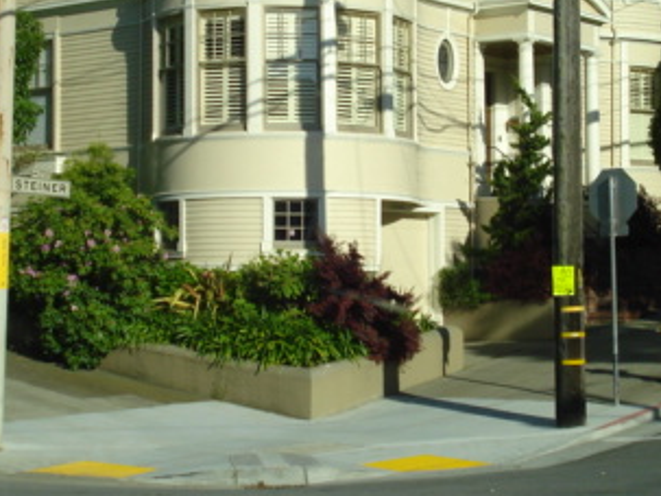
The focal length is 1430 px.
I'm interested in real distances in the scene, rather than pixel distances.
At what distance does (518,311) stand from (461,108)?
14.6 feet

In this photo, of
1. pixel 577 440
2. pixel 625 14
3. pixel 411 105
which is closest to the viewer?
pixel 577 440

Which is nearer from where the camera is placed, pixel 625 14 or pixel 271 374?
pixel 271 374

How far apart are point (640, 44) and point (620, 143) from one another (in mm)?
2407

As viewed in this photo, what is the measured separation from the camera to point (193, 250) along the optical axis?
23.8m

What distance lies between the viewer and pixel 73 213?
2105 cm

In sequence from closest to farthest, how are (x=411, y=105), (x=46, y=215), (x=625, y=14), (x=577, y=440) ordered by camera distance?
(x=577, y=440), (x=46, y=215), (x=411, y=105), (x=625, y=14)

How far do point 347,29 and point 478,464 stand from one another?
10.8 metres

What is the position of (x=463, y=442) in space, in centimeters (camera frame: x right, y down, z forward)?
(153, 222, 1640)

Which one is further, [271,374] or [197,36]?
[197,36]

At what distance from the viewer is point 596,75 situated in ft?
99.4

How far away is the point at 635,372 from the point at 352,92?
6859mm

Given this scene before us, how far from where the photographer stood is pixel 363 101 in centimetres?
2403

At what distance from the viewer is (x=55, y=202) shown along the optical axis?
70.0ft

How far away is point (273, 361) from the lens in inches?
751

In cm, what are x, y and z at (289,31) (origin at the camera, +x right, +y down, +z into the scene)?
(-69, -359, 2360)

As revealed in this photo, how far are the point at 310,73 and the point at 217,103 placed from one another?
1.66 m

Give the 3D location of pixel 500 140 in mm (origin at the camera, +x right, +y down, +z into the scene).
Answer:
(3478, -2184, 28980)

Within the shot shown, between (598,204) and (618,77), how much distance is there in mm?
13108

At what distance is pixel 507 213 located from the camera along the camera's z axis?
26.2m

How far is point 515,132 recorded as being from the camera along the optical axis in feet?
87.9

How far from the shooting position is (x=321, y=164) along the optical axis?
919 inches
